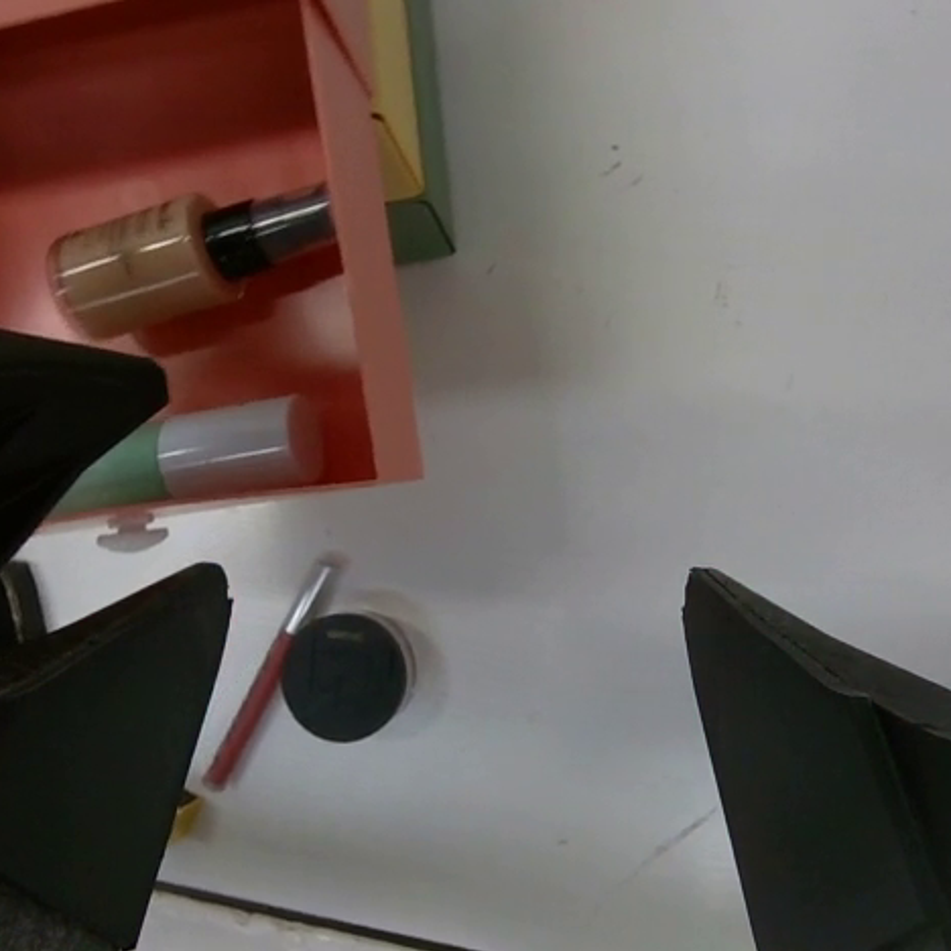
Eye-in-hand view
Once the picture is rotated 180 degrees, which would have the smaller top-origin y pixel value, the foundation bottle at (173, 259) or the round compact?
The round compact
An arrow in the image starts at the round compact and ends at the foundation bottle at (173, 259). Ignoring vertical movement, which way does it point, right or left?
Left
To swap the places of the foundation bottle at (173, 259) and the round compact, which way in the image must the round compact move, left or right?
Left
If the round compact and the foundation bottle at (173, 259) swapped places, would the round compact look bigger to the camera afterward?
Yes
